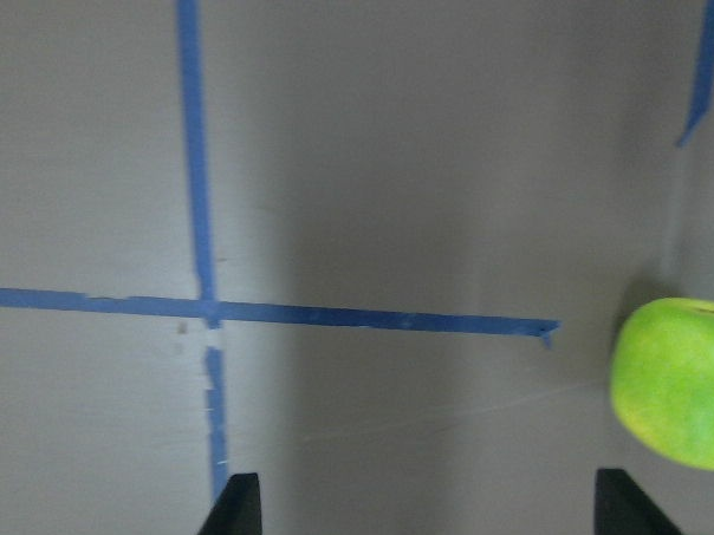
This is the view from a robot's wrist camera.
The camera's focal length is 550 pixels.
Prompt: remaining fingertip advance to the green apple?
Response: around 0.084 m

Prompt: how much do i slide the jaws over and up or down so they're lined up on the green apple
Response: right 0.120 m; up 0.015 m

